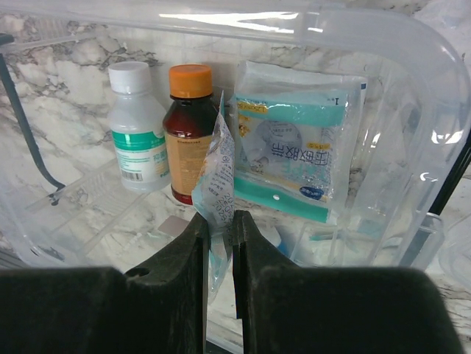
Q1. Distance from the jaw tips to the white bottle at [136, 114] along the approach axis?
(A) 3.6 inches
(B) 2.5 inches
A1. A

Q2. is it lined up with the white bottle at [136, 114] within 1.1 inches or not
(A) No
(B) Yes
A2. A

